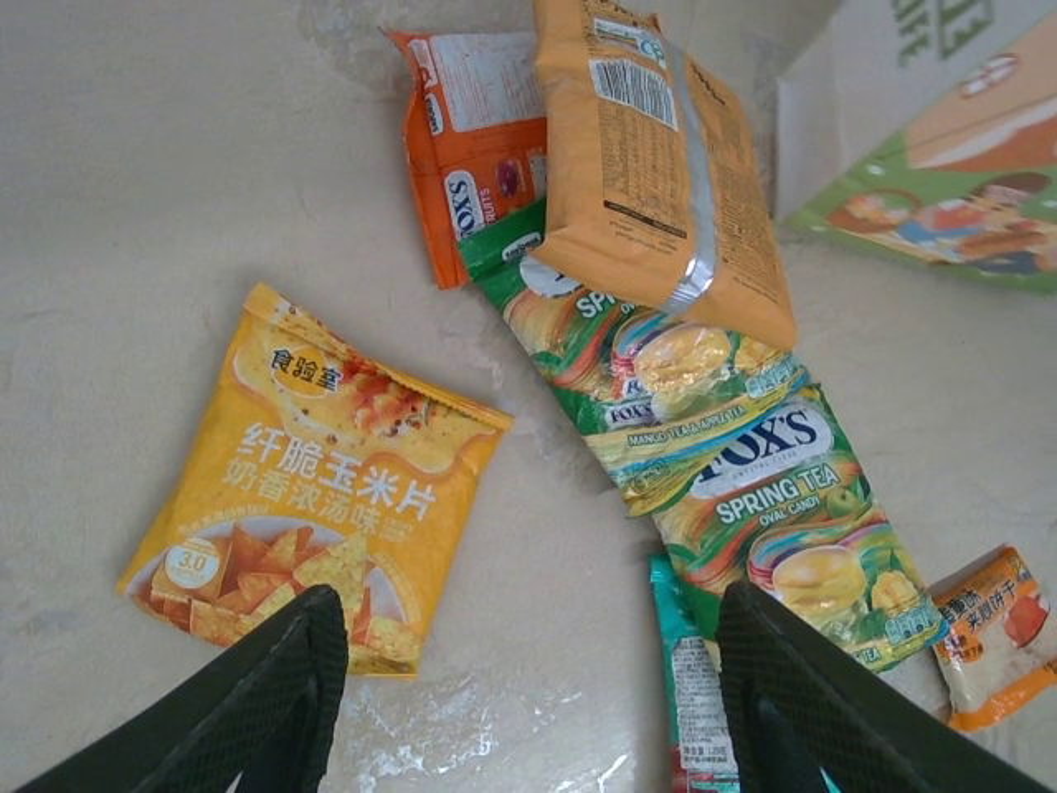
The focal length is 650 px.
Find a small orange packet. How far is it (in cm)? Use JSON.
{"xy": [991, 638], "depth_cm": 37.2}
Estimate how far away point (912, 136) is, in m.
0.301
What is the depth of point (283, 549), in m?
0.279
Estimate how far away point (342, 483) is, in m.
0.290
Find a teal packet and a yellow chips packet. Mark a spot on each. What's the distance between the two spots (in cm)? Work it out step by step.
Teal packet: at (696, 696), depth ≈ 30.7 cm
Yellow chips packet: at (312, 479), depth ≈ 28.9 cm
Gap in the image plane ≈ 20.7 cm
Depth gap = 30.7 - 28.9 = 1.8 cm
Total distance = √(gap in the image plane² + depth gap²) = √(20.7² + 1.8²) = 20.8 cm
